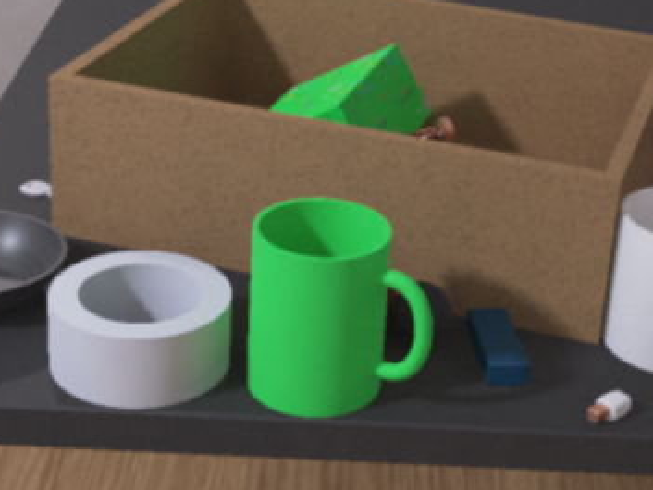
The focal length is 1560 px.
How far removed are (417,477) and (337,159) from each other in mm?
1424

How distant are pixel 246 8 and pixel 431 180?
1.241ft

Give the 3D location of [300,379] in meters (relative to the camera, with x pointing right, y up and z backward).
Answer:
(-0.015, -0.080, -0.936)

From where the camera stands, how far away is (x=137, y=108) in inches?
42.41

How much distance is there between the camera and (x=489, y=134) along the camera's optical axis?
1.31 metres

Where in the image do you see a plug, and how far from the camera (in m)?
[609,407], 0.951 m

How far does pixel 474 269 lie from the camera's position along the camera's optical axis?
3.425 ft

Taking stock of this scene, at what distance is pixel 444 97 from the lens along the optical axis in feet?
4.31

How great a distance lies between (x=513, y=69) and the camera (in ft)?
4.21

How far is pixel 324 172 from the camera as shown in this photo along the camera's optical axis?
3.447 ft

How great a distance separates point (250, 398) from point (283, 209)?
116 millimetres

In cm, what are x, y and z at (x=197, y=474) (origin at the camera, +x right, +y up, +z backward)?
(-19.2, -34.3, -239.0)

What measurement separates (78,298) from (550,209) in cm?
30.3

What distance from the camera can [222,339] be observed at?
0.97 meters

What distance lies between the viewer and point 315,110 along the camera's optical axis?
1.13 m

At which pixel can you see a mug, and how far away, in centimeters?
(324,307), 91.3 centimeters
